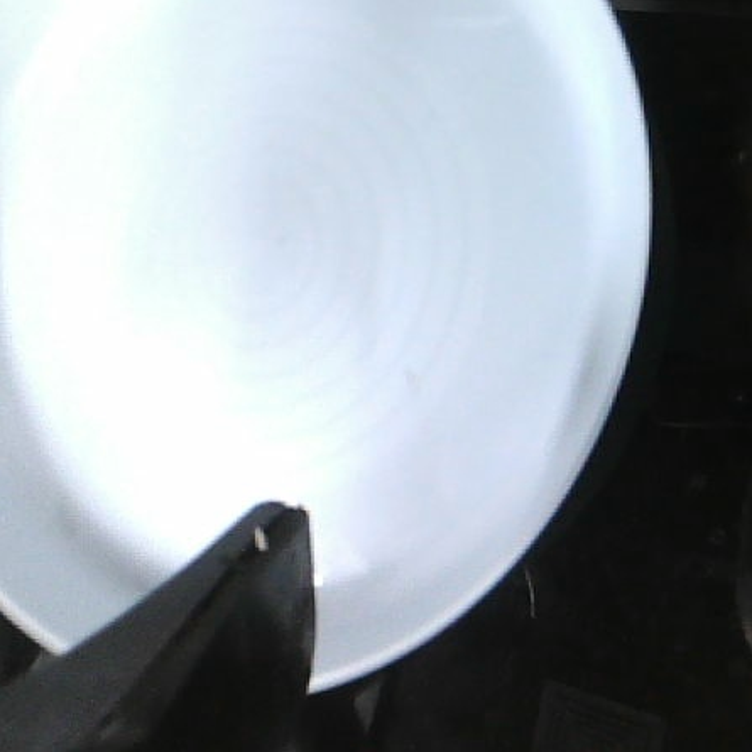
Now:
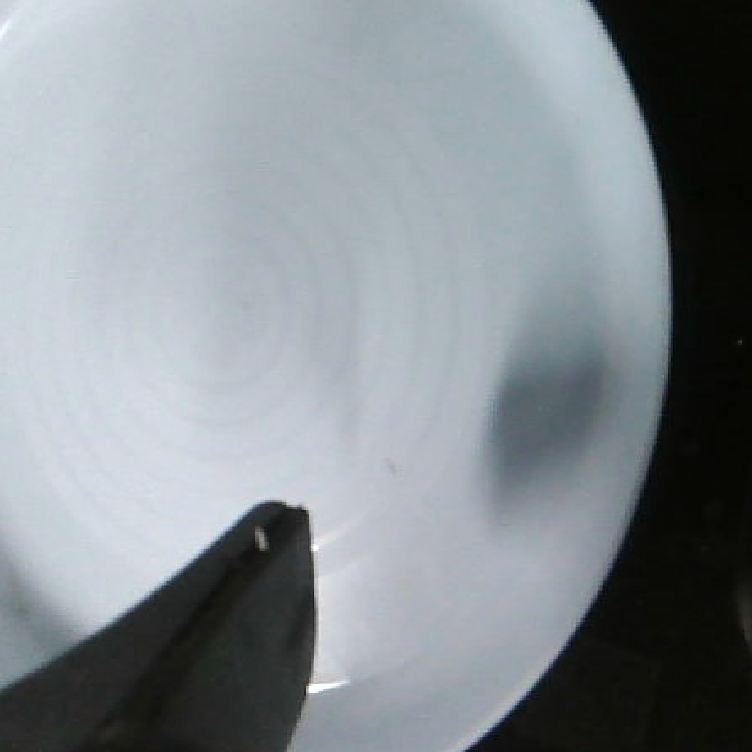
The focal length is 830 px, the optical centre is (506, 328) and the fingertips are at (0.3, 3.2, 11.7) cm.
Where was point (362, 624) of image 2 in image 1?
[380, 517]
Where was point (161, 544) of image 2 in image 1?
[199, 458]
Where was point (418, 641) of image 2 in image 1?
[430, 529]
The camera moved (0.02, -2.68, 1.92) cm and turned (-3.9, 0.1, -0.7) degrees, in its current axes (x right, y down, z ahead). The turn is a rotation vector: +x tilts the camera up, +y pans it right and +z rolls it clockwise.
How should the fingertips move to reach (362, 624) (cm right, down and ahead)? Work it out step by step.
Same point in image 1: (380, 517)
Lens distortion: small
With the camera's turn undone = (380, 517) rotated by (3.9, -0.1, 0.7) degrees = (378, 457)
Parallax in y = 457 − 624 = -167 px
Pixels from centre = 457 − 328 = 129 px
Depth = (focal length × move down − pixels from centre × move ahead) ÷ parallax = (830 × (-2.68) − 129 × 1.92) ÷ (-167) = (-2224.4 − 247.68) ÷ (-167) = -2472.08 ÷ (-167) = 14.8 cm
Right of the camera = (x − centre x) × depth ÷ focal length = (362 − 506) × 14.8 ÷ 830 = -2.6 cm
Down from the camera = (y − centre y) × depth ÷ focal length = (624 − 328) × 14.8 ÷ 830 = 5.3 cm
From the fingertips = (right, down, depth) − fingertips = (-2.6, 5.3, 14.8) − (0.3, 3.2, 11.7) = (-2.9, 2.1, 3.1) cm
Would the fingertips close on that exact spot? no
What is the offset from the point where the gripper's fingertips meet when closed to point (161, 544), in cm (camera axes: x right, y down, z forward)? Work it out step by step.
Same point in image 1: (199, 458)
Lens distortion: small
With the camera's turn undone = (199, 458) rotated by (3.9, -0.1, 0.7) degrees = (199, 397)
Parallax in y = 397 − 544 = -147 px
Pixels from centre = 397 − 328 = 69 px
Depth = (focal length × move down − pixels from centre × move ahead) ÷ parallax = (830 × (-2.68) − 69 × 1.92) ÷ (-147) = (-2224.4 − 132.48) ÷ (-147) = -2356.88 ÷ (-147) = 16.0 cm
Right of the camera = (x − centre x) × depth ÷ focal length = (161 − 506) × 16.0 ÷ 830 = -6.7 cm
Down from the camera = (y − centre y) × depth ÷ focal length = (544 − 328) × 16.0 ÷ 830 = 4.2 cm
From the fingertips = (right, down, depth) − fingertips = (-6.7, 4.2, 16.0) − (0.3, 3.2, 11.7) = (-7.0, 1.0, 4.3) cm
Would the fingertips close on that exact spot? no
